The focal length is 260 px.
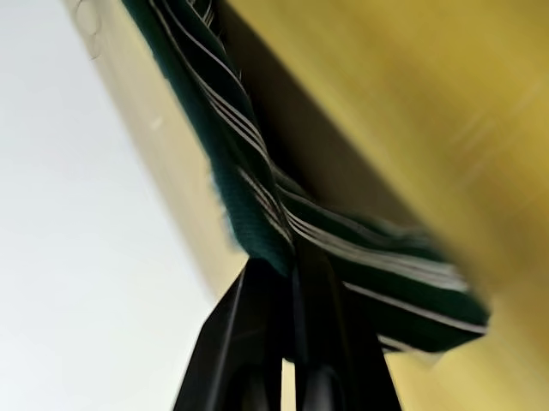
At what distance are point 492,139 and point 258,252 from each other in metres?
0.13

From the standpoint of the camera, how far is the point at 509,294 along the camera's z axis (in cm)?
13.9

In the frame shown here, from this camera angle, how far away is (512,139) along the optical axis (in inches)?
4.74

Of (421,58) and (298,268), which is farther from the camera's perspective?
(421,58)

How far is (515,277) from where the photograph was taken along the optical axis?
13.5cm

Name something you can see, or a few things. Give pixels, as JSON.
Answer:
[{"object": "striped cloth", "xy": [248, 196]}]

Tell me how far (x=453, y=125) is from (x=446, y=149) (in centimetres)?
1.2

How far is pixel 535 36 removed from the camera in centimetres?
10.3

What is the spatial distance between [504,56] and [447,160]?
0.163 feet

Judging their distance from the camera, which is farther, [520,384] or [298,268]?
[520,384]

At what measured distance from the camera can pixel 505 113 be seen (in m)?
0.12

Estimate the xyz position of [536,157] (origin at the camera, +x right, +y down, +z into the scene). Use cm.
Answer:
(11.7, -3.0, 11.6)

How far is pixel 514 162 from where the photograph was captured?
0.12 meters

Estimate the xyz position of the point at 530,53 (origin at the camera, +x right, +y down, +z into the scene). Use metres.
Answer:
(0.106, -0.071, 0.106)

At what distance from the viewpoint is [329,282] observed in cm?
6.6

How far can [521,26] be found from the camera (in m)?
0.10
